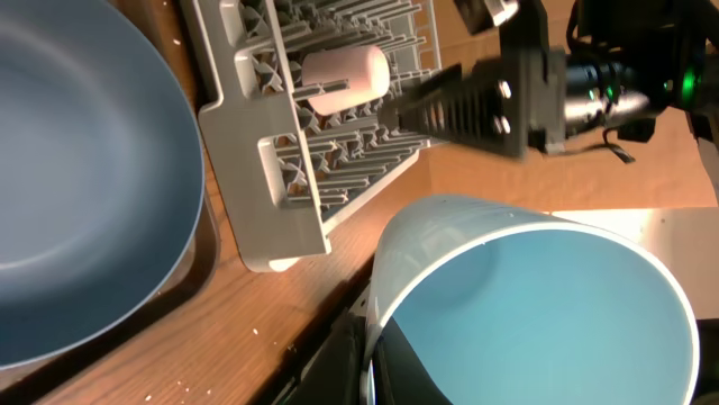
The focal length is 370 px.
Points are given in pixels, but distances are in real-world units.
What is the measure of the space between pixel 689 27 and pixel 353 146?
38.1 centimetres

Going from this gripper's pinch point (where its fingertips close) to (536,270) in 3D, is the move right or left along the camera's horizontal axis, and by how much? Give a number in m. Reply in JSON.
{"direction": "right", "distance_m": 0.058}

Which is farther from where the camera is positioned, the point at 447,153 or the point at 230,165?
the point at 447,153

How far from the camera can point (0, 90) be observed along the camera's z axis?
205mm

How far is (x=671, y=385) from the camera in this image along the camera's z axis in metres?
0.09

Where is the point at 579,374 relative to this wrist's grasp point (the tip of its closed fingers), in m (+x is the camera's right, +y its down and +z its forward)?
(0.064, 0.016, 0.010)

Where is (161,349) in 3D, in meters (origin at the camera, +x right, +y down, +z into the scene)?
(-0.159, 0.115, 0.285)

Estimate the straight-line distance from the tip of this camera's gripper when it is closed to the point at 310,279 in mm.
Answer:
381

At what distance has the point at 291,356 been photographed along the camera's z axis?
425 millimetres

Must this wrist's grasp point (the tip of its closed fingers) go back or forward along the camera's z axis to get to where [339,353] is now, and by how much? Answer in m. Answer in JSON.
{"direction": "back", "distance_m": 0.023}

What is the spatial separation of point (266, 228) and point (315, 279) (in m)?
0.16

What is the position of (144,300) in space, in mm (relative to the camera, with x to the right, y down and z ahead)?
(-134, 60, 223)

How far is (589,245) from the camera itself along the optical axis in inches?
3.74

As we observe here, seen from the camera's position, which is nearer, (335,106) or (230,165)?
(230,165)

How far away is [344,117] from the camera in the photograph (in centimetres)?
52.6

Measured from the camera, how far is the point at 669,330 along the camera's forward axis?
8.4cm

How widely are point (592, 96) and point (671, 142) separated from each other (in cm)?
66.1

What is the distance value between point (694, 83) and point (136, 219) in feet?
1.28

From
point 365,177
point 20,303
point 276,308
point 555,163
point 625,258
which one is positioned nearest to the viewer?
point 625,258

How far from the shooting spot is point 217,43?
0.29m

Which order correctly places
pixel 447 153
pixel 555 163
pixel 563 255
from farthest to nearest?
pixel 447 153 > pixel 555 163 > pixel 563 255

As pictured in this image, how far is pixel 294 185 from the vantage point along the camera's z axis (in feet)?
1.12

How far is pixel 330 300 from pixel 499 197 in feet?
1.84

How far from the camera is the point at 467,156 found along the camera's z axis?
0.88 meters

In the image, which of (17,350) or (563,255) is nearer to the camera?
(563,255)

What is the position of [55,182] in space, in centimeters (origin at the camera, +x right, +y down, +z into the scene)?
(-19.2, -1.3, 22.6)

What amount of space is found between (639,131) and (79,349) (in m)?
0.42
